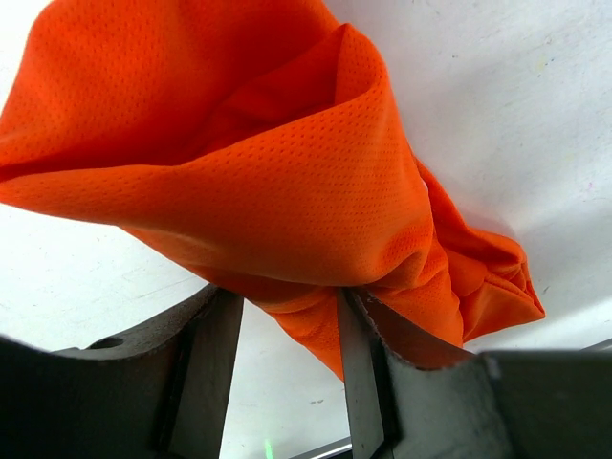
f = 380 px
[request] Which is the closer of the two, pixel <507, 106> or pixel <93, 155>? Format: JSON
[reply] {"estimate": "pixel <93, 155>"}
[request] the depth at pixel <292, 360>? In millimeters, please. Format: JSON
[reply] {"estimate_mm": 221}
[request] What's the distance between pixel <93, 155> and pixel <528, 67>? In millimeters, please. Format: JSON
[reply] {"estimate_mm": 136}
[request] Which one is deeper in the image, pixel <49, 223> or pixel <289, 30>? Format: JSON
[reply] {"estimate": "pixel <49, 223>"}
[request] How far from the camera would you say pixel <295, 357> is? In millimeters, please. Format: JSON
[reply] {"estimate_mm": 219}
